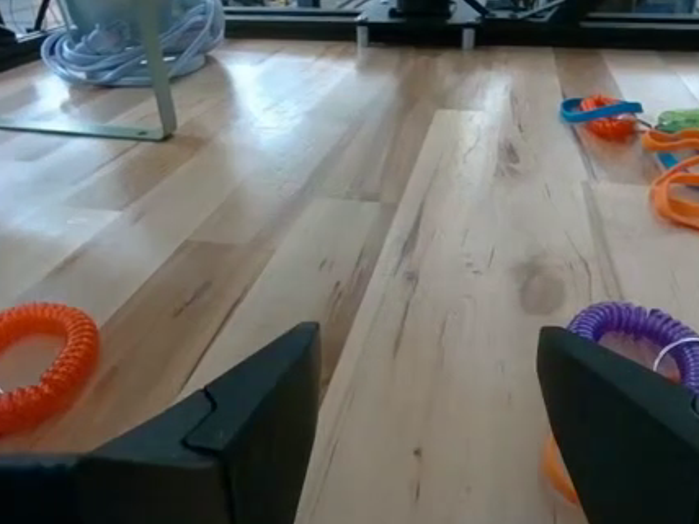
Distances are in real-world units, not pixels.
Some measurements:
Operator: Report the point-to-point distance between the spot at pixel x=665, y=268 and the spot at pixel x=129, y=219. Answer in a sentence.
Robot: The segment joining the spot at pixel x=665, y=268 and the spot at pixel x=129, y=219 has a length of 9.4 inches.
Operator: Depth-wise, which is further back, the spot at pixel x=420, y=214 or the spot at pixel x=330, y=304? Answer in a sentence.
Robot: Between the spot at pixel x=420, y=214 and the spot at pixel x=330, y=304, the object deeper in the scene is the spot at pixel x=420, y=214.
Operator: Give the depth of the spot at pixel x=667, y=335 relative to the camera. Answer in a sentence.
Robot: Relative to the camera, the spot at pixel x=667, y=335 sits at a depth of 6.3 inches.
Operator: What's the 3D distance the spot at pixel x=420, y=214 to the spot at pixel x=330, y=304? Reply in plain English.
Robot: Straight-line distance, the spot at pixel x=420, y=214 to the spot at pixel x=330, y=304: 3.0 inches.
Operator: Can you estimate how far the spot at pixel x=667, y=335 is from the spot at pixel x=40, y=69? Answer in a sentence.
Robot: Between the spot at pixel x=40, y=69 and the spot at pixel x=667, y=335, the distance is 22.4 inches.
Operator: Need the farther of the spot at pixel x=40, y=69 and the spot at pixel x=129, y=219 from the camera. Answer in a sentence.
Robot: Depth comparison of the spot at pixel x=40, y=69 and the spot at pixel x=129, y=219: the farther is the spot at pixel x=40, y=69.
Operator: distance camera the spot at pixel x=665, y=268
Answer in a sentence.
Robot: The spot at pixel x=665, y=268 lies at roughly 8.0 inches from the camera.
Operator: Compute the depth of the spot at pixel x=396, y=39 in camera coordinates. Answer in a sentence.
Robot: From where the picture was taken, the spot at pixel x=396, y=39 is about 21.2 inches away.
